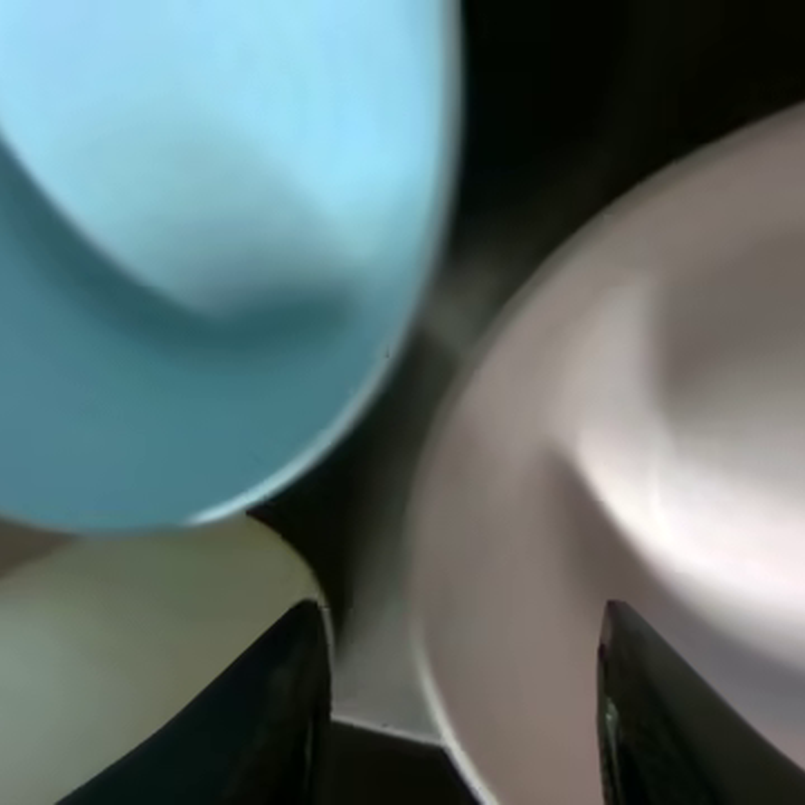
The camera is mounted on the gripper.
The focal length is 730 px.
How far apart sideways are the gripper tips and the light blue bowl at 128,224, and in what direction? (in inches) Return JSON. Positive means right.
Answer:
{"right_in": -2.5}
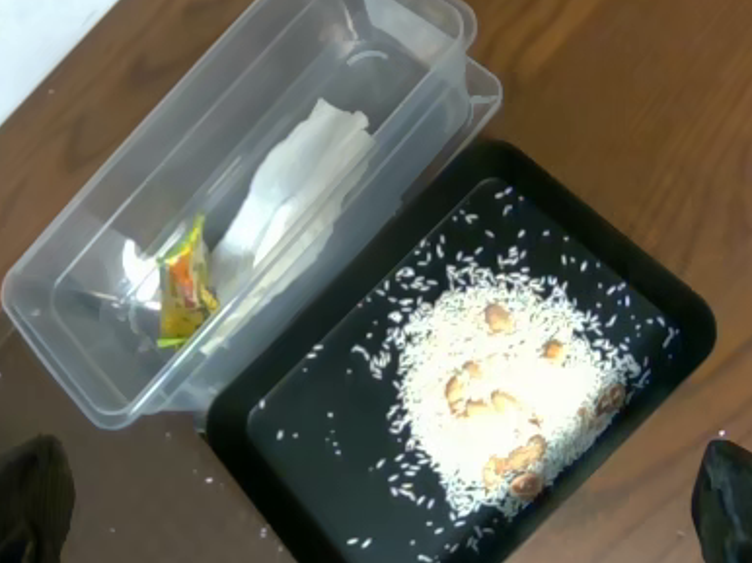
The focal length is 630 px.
How far apart sideways are the gripper tips and the black tray at 302,443, and in what direction? (in inches) Return JSON. Count right as positive.
Answer:
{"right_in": -1.9}
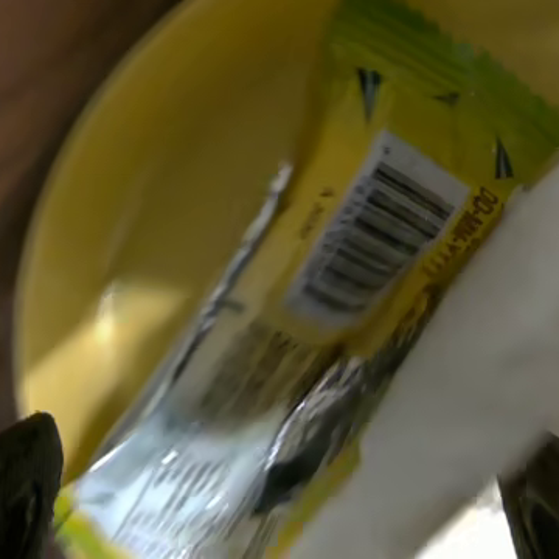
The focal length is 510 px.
How far apart sideways are the gripper tips and the green-and-yellow wrapper at 317,295, and in what direction? (in inches) Return JSON. Use signs: + is right.
Answer:
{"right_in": 0.3}
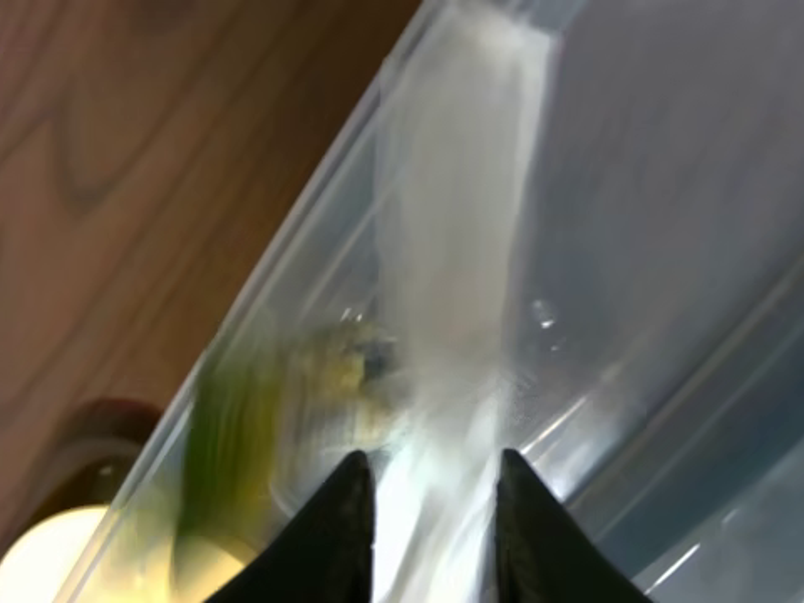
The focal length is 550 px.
How far apart sideways are the gripper tips and the crumpled white paper napkin at 458,200, and in what direction? (in inches) Return JSON. Count right as positive.
Answer:
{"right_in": 0.4}
